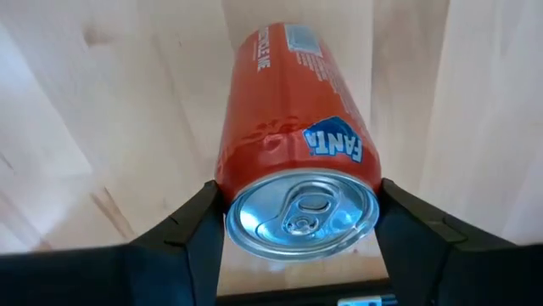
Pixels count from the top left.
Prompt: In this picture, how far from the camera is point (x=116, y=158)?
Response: Around 23.3 cm

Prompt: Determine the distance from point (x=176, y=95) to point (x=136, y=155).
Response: Around 6.9 cm

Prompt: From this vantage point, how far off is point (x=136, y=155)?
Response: Around 23.2 cm

